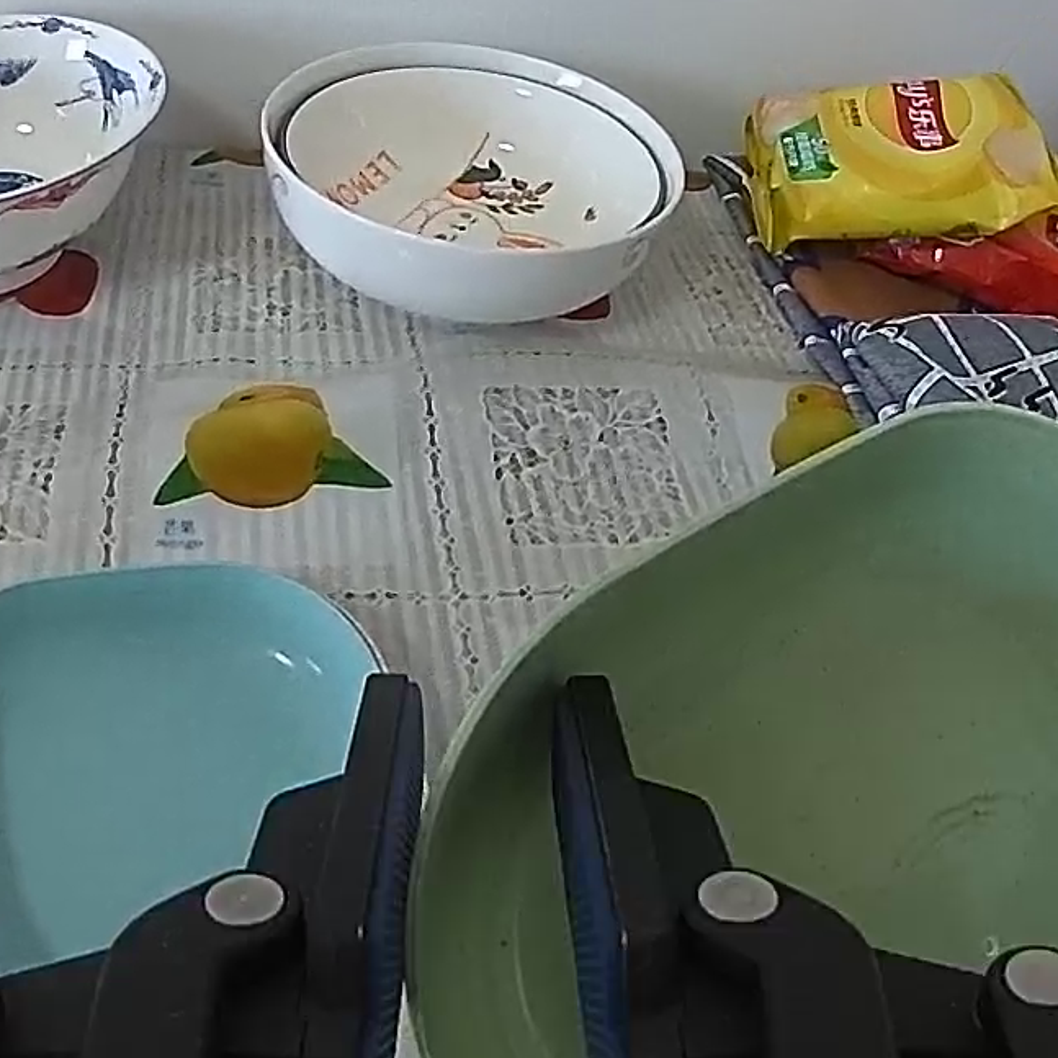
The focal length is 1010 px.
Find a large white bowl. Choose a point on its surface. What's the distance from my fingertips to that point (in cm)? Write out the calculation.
Where the fingertips would meet: at (482, 715), depth: about 13.1 cm
Large white bowl: at (439, 152), depth: about 51.9 cm
Ahead = object depth - fingertip depth = 51.9 - 13.1 = 38.8 cm
Right of the fingertips: about -2.4 cm
Down from the fingertips: about -19.4 cm
Distance = sqrt(ahead^2 + right^2 + down^2) = sqrt(38.8^2 + (-2.4)^2 + (-19.4)^2) = 43.4 cm
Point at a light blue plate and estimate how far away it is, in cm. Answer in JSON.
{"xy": [103, 728], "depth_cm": 28.4}
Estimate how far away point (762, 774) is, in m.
0.138
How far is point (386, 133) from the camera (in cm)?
50.7
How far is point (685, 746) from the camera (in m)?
0.137
